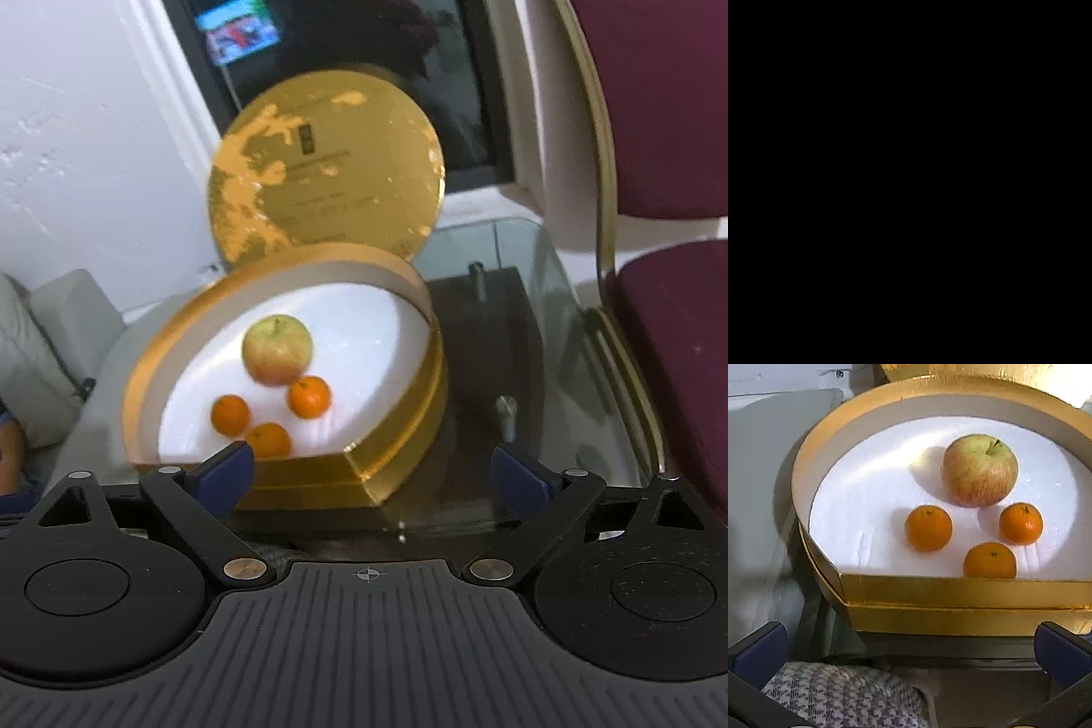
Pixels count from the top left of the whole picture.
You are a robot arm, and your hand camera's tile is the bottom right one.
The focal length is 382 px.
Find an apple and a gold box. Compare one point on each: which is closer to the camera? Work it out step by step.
Apple: pixel (979, 470), depth ≈ 36.0 cm
Gold box: pixel (976, 583), depth ≈ 26.7 cm
Compare the depths: 26.7 < 36.0
Closer: gold box
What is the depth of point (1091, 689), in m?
0.073
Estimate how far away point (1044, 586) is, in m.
0.267
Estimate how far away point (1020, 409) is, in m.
0.482
